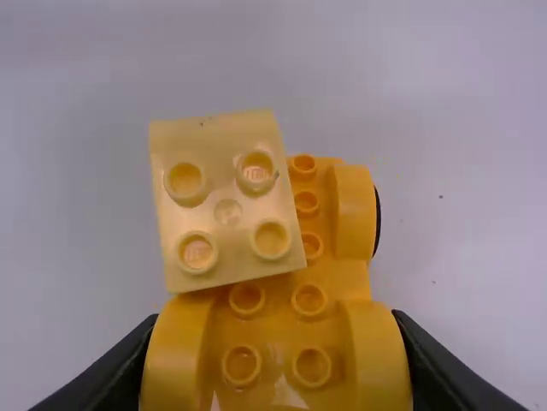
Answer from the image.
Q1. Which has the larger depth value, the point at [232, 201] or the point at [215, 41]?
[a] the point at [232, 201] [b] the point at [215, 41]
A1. [b] the point at [215, 41]

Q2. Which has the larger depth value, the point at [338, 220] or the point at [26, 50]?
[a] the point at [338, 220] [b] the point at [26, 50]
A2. [b] the point at [26, 50]

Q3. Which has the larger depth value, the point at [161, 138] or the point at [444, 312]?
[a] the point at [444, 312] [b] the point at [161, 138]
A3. [a] the point at [444, 312]

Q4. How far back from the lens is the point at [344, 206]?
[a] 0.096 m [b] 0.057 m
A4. [a] 0.096 m

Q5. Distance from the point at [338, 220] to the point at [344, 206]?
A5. 0.004 m

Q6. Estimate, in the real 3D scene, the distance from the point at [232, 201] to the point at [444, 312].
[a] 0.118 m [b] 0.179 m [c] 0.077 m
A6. [c] 0.077 m

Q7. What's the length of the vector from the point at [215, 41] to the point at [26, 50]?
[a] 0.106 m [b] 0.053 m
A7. [a] 0.106 m

